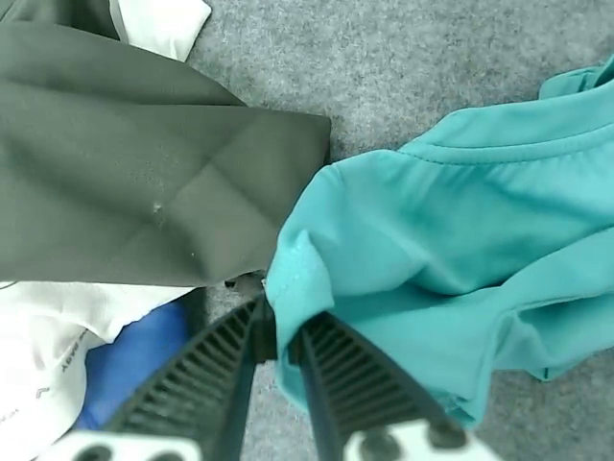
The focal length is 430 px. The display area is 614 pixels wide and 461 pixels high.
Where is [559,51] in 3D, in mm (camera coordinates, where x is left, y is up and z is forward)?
(-137, 97, 233)

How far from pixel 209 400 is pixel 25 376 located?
121mm

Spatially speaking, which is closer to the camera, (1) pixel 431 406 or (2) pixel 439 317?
(1) pixel 431 406

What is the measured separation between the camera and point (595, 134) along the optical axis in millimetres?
171

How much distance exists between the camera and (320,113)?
0.784 ft

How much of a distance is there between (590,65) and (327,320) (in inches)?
8.48

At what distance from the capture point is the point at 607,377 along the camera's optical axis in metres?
0.225

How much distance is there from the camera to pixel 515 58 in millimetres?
234

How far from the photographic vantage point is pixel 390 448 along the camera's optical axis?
7.2 cm

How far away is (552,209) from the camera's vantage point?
0.178m

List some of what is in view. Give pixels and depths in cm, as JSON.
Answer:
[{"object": "dark folded shirt", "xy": [125, 182], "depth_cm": 16.7}]

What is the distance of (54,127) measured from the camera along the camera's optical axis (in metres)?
0.162

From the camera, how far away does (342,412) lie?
86 millimetres

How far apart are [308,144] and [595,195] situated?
0.120 meters

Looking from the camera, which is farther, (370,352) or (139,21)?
(139,21)

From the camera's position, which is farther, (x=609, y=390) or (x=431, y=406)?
(x=609, y=390)

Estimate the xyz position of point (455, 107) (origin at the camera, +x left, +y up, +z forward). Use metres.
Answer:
(-0.081, 0.067, 0.235)

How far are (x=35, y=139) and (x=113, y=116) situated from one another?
0.093 ft
